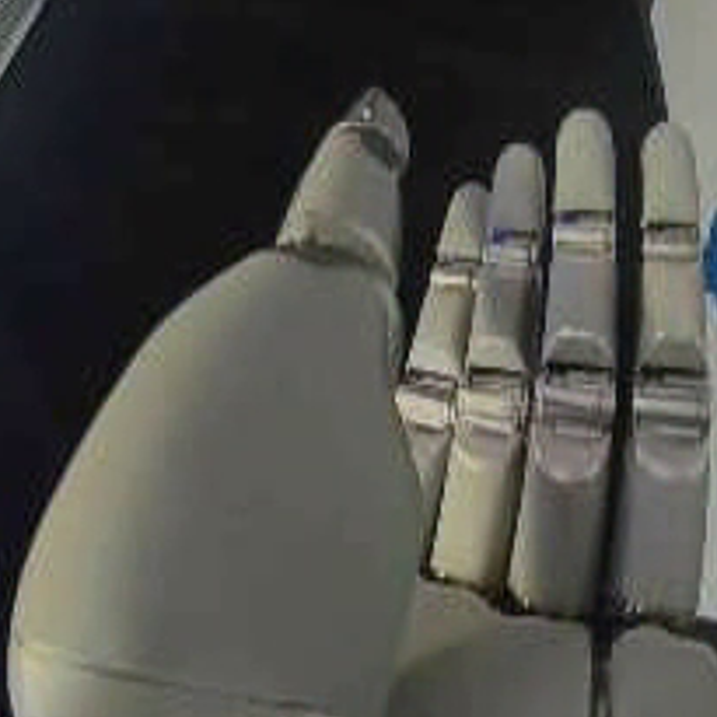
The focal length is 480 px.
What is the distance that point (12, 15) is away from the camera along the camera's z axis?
102.7cm

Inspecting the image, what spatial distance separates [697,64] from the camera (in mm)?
252

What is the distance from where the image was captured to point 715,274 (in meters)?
0.216

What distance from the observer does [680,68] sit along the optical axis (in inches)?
11.32
